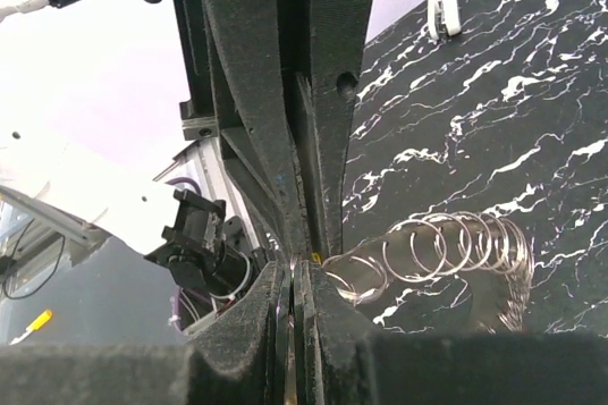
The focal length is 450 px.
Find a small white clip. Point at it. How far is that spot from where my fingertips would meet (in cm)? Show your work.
Where the fingertips would meet: pixel (279, 263), depth ≈ 14.9 cm
Small white clip: pixel (445, 24), depth ≈ 60.8 cm
Forward = object depth − fingertip depth = 60.8 − 14.9 = 45.9 cm
Right of the fingertips ≈ 20.2 cm
Down from the fingertips ≈ -27.5 cm
Straight-line distance = √(forward² + right² + down²) = √(45.9² + 20.2² + (-27.5)²) = 57.2 cm
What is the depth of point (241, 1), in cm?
13.2
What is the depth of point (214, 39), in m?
0.139
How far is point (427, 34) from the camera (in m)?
0.648
